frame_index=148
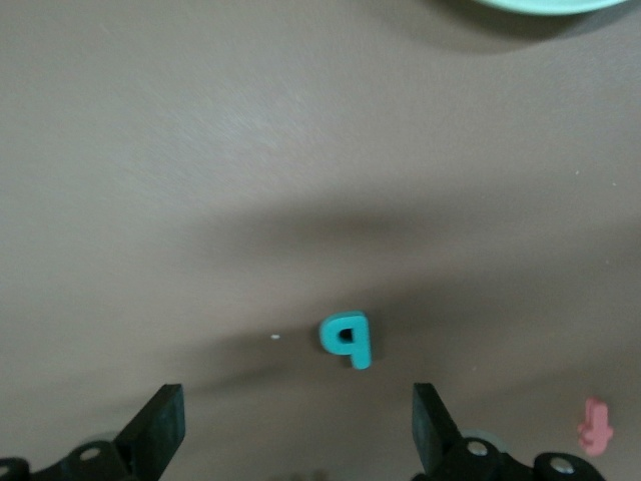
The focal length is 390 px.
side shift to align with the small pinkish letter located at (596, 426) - 17.7cm to the right
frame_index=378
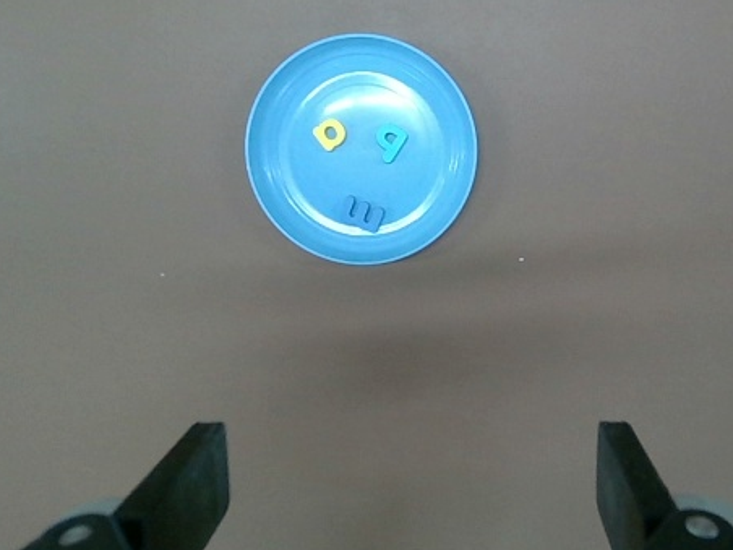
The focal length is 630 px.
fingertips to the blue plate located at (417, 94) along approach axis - 40.0cm
